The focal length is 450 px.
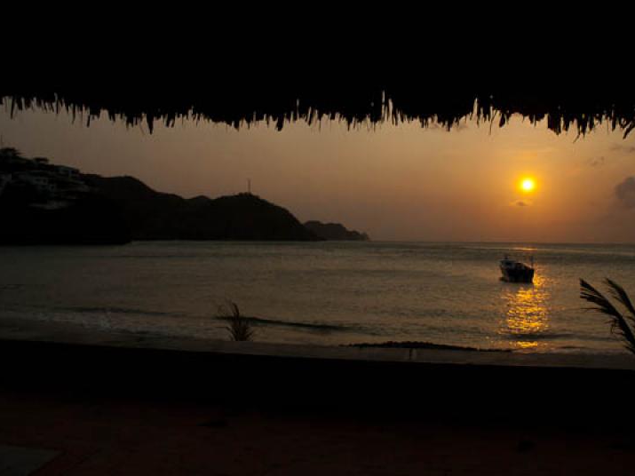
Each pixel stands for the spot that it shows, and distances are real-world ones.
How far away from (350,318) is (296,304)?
14.5 feet

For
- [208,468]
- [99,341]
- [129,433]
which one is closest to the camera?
[208,468]

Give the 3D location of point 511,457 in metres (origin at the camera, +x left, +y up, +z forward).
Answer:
(-0.81, -0.92, 1.88)

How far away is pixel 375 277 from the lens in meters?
35.0

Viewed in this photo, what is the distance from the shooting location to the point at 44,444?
194 cm

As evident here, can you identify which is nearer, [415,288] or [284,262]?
[415,288]

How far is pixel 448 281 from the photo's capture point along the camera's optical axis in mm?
32392

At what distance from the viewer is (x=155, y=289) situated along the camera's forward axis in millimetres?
24522

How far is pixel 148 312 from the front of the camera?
17.4 meters

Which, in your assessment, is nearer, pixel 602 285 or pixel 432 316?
pixel 432 316

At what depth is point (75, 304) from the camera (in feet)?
62.3

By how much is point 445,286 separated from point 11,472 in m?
29.1

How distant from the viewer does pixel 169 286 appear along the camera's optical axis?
26.3m

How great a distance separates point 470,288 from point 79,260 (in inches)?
1510

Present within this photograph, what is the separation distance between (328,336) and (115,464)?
11.9 metres

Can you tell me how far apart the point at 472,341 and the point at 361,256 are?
60.5 metres

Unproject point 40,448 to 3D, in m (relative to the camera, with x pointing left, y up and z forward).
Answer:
(1.15, -0.87, 1.90)

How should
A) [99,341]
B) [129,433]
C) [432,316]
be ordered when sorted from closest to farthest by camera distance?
1. [129,433]
2. [99,341]
3. [432,316]

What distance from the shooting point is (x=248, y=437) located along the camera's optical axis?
2.05 meters

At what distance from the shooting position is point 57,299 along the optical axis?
66.5 feet

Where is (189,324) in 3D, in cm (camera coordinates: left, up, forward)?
(410, -279, 1461)

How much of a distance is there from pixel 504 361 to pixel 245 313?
16549 mm

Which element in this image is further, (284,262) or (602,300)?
(284,262)
